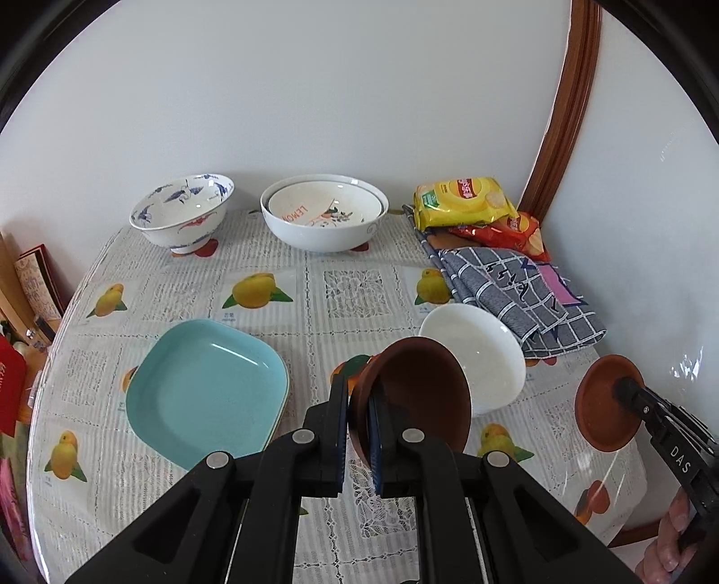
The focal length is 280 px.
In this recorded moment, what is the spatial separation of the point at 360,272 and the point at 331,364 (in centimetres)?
14.4

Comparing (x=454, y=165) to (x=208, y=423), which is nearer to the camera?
(x=208, y=423)

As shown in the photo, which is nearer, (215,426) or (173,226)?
(215,426)

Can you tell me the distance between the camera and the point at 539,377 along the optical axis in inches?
12.03

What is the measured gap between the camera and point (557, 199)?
50.7cm

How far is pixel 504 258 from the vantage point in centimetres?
38.6

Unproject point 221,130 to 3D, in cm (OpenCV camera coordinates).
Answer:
(-23.5, -32.0, 36.6)

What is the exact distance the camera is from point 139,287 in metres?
0.317

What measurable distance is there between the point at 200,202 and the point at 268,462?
1.633 feet

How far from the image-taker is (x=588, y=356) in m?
0.341

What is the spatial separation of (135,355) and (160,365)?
0.075 m

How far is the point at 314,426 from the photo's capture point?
0.273ft

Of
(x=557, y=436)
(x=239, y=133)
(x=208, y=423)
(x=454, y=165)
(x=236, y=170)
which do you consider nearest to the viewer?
(x=208, y=423)

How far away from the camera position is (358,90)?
366mm

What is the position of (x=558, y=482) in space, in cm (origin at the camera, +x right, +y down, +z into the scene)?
(23.6, 19.8, 20.9)

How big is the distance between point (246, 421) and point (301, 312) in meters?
0.149

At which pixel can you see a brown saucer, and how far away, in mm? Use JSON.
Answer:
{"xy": [418, 395], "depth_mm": 135}

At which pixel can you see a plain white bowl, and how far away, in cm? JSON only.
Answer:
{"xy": [481, 351], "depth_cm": 29.1}

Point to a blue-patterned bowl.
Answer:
(182, 216)

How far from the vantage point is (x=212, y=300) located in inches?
12.58
